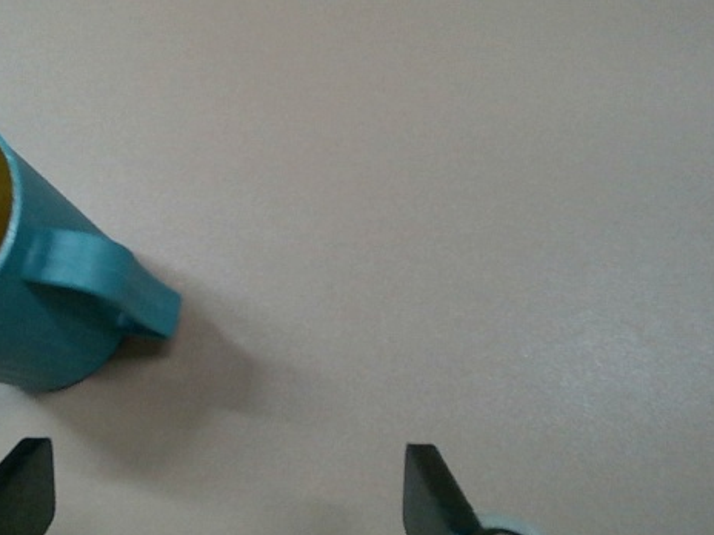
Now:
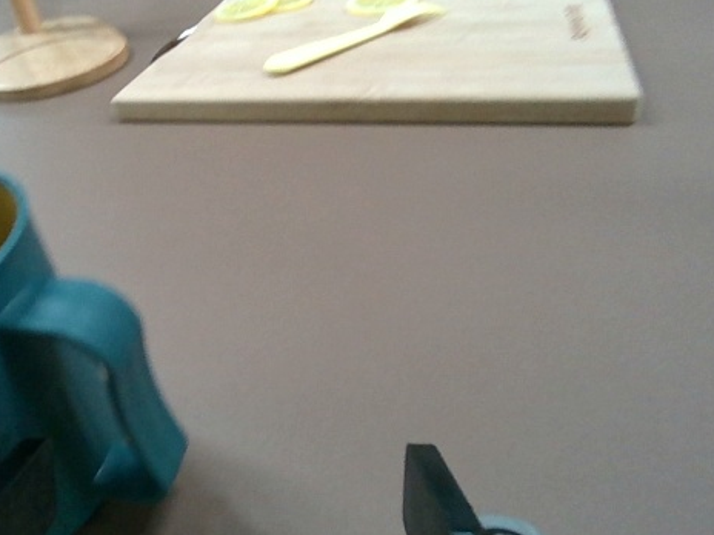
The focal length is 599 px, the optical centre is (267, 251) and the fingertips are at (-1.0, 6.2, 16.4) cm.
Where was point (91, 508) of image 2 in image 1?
[118, 341]
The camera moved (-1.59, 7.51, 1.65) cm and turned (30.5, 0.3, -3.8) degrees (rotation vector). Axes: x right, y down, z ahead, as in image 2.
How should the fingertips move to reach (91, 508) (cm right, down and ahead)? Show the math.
Same point in image 1: (118, 341)
Lens distortion: small
Without the rotation = (118, 341) rotated by (-30.5, -0.3, 3.8) degrees = (55, 722)
Disparity in y = 722 - 508 = 214 px
Pixels from centre = 722 - 251 = 471 px
Depth = (focal length · move down - pixels from centre · move ahead) / disparity = (599 · 7.51 - 471 · 1.65) / 214 = (4498.49 - 777.15) / 214 = 3721.34 / 214 = 17.4 cm
Right of the camera = (x - centre x) · depth / focal length = (91 - 267) · 17.4 / 599 = -5.1 cm
Down from the camera = (y - centre y) · depth / focal length = (508 - 251) · 17.4 / 599 = 7.5 cm
From the fingertips = (right, down, depth) - fingertips = (-5.1, 7.5, 17.4) - (-1.0, 6.2, 16.4) = (-4.1, 1.3, 1.0) cm
Would the fingertips close on that exact spot? maybe
